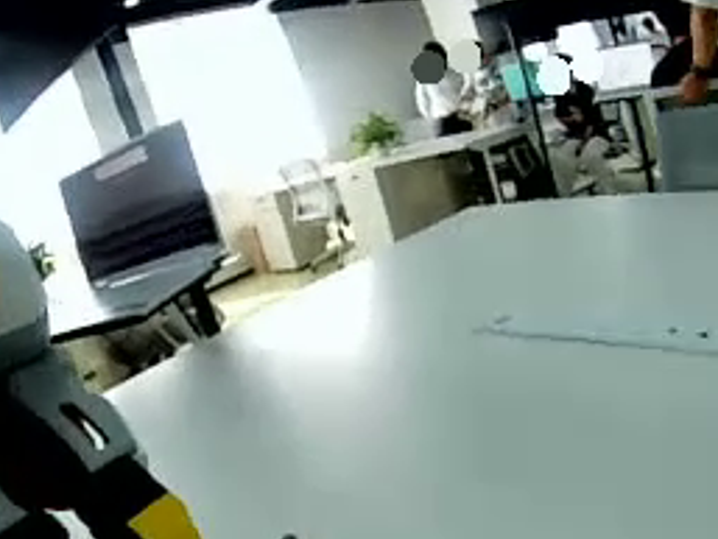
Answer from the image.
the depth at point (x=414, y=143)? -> ~462.7 centimetres
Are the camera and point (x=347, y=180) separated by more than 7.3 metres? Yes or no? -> no
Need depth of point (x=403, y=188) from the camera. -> ~430.5 centimetres
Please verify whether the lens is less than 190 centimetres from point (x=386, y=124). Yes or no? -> no
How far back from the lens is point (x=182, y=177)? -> ~97.8 centimetres
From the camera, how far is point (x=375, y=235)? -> ~437.5 centimetres
